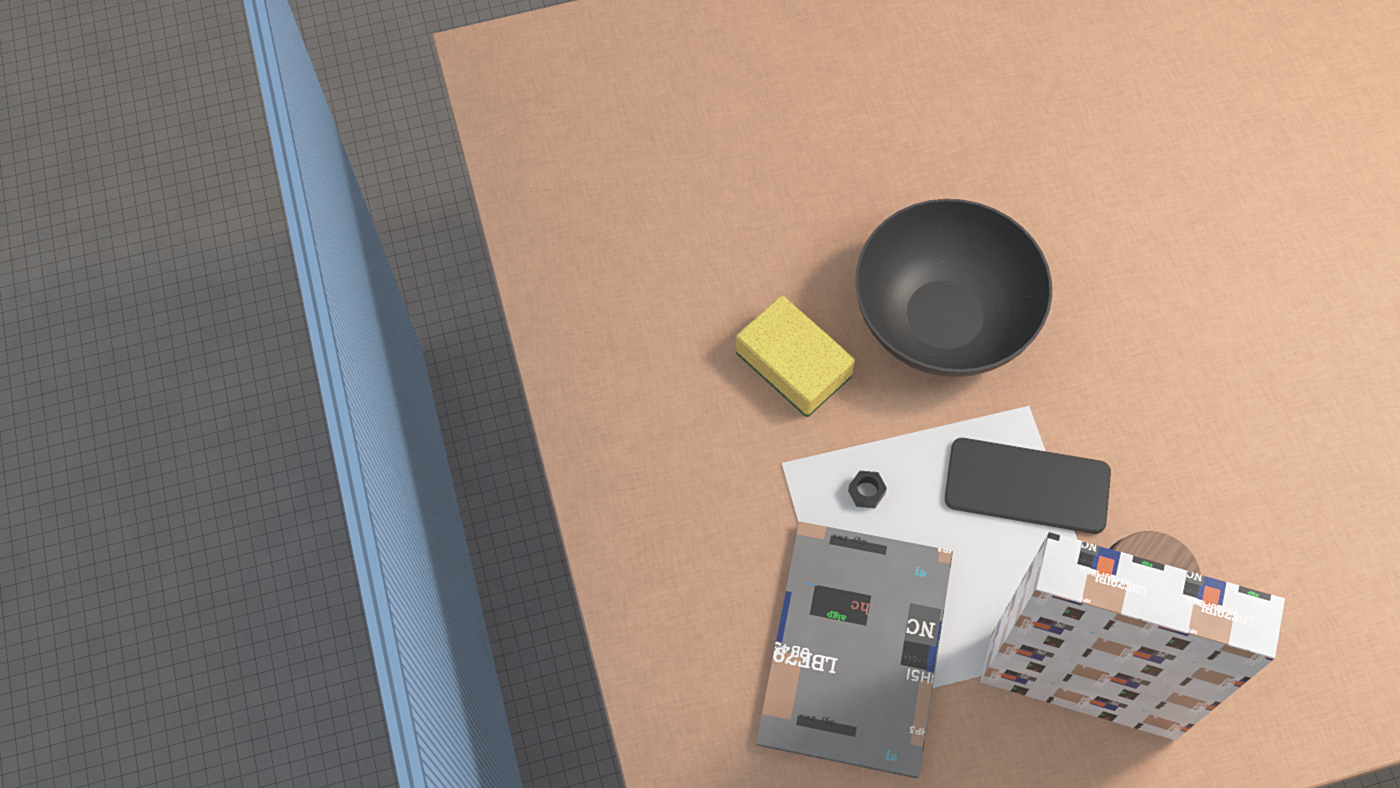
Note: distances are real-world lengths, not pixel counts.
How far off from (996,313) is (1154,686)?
451 mm

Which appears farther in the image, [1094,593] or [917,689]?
[917,689]

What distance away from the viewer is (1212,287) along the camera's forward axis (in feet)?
5.46

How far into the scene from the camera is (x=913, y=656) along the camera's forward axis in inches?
58.87

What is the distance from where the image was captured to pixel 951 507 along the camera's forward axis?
1.56 metres

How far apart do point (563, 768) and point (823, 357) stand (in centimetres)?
89.5

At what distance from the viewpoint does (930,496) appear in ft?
5.16

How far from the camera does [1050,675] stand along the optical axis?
4.627ft

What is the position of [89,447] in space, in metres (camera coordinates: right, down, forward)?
(-0.927, 0.081, 2.427)

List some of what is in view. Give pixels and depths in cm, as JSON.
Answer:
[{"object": "box", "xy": [1129, 637], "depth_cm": 126.3}, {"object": "nut", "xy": [872, 480], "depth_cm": 156.8}]

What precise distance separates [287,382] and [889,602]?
1.27 meters

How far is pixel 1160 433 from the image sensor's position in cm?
159.8

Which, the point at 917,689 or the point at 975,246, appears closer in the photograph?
the point at 917,689

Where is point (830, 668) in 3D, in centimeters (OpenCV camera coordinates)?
(12.2, 25.6, 149.1)

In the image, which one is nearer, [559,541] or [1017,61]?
[1017,61]

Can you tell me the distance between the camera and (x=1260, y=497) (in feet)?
5.15

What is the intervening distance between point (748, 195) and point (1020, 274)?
302 mm

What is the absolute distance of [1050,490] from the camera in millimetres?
1564
